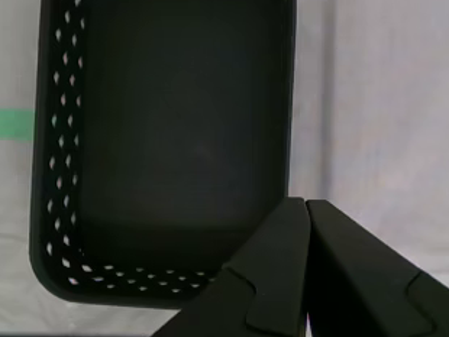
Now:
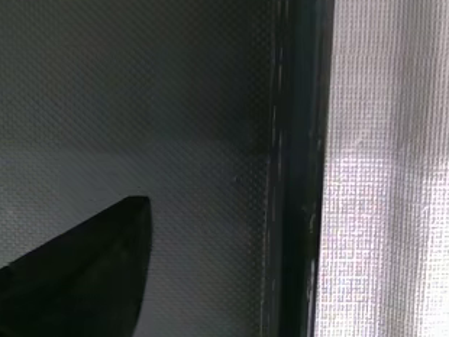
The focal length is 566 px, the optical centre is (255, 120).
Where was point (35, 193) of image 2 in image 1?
[188, 123]
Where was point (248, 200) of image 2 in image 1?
[269, 126]
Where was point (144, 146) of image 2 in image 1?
[231, 105]
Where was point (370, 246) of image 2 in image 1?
[314, 144]
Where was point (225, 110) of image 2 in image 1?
[261, 92]
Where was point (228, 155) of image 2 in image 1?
[262, 109]
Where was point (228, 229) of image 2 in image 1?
[261, 137]
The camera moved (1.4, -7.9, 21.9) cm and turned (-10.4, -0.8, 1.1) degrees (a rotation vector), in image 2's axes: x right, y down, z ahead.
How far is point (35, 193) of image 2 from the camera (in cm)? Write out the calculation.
Same point in image 1: (188, 123)
Lens distortion: small
Corrected for the turn = (188, 123) rotated by (10.4, 0.8, -1.1) degrees = (194, 21)
Parallax in y = 21 - 193 = -172 px
Pixels from centre = 21 - 120 = -99 px
Depth = (focal length * move down - pixels from centre * move ahead) / parallax = (566 * (-7.9) - (-99) * 21.9) / (-172) = (-4471.4 - (-2168.1)) / (-172) = -2303.3 / (-172) = 13.4 cm
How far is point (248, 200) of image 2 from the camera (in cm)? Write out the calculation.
Same point in image 1: (269, 126)
Lens distortion: small
Corrected for the turn = (269, 126) rotated by (10.4, 0.8, -1.1) degrees = (276, 22)
Parallax in y = 22 - 200 = -178 px
Pixels from centre = 22 - 120 = -98 px
Depth = (focal length * move down - pixels from centre * move ahead) / parallax = (566 * (-7.9) - (-98) * 21.9) / (-178) = (-4471.4 - (-2146.2)) / (-178) = -2325.2 / (-178) = 13.1 cm
